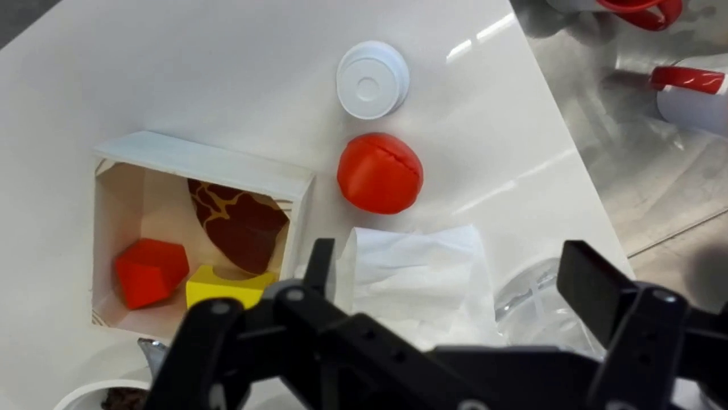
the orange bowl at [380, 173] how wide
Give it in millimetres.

approximately 57 millimetres

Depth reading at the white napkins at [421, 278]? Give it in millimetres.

approximately 279 millimetres

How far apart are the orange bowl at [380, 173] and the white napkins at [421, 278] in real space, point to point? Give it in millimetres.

approximately 76 millimetres

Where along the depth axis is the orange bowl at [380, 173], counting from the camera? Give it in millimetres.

approximately 266 millimetres

